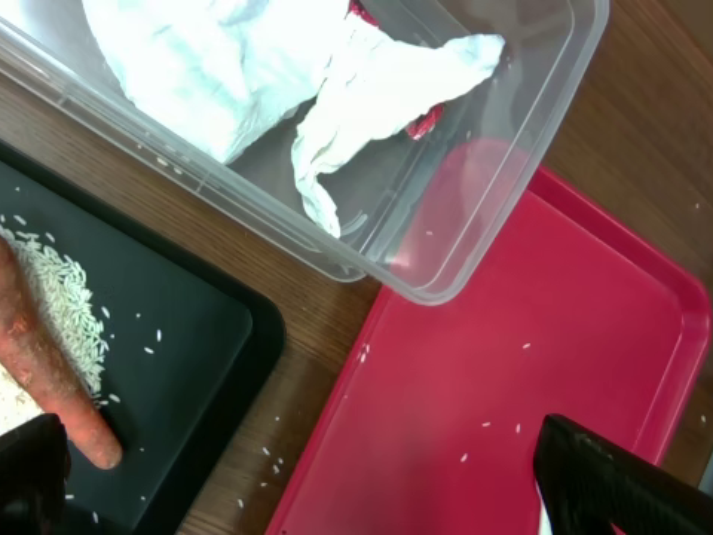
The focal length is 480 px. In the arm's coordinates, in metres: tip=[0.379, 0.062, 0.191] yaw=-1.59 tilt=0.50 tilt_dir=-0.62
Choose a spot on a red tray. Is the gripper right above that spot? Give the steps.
Red tray: at (569, 335)
Where the gripper would land: (203, 309)
Gap right in the picture: about 0.279 m
Gap up in the picture: about -0.028 m
Picture right, in the arm's axes = (cos(yaw), sin(yaw)) = (cos(-1.59), sin(-1.59)) = (-0.019, -1.000)
Picture up, in the arm's axes = (-sin(yaw), cos(yaw)) = (1.000, -0.019)
Move = gap right * picture right + gap up * picture up = 0.279 * (-0.019, -1.000) + (-0.028) * (1.000, -0.019) = (-0.033, -0.278) m
Goal = tip + move = (0.379, 0.062) + (-0.033, -0.278) = (0.346, -0.216) m
Length of the move = sqrt((-0.033)^2 + (-0.278)^2) = 0.280 m
Lined up (within 0.02 m)? 0.280 >= 0.02, so no
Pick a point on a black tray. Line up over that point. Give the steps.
Black tray: at (187, 387)
Where the gripper would land: (203, 309)
Gap right in the picture: about -0.009 m
Gap up in the picture: about -0.046 m
Picture right, in the arm's axes = (cos(yaw), sin(yaw)) = (cos(-1.59), sin(-1.59)) = (-0.019, -1.000)
Picture up, in the arm's axes = (-sin(yaw), cos(yaw)) = (1.000, -0.019)
Move = gap right * picture right + gap up * picture up = -0.009 * (-0.019, -1.000) + (-0.046) * (1.000, -0.019) = (-0.046, 0.010) m
Goal = tip + move = (0.379, 0.062) + (-0.046, 0.010) = (0.333, 0.072) m
Length of the move = sqrt((-0.046)^2 + 0.010^2) = 0.047 m
Lined up before moving (within 0.02 m)? 0.047 >= 0.02, so no
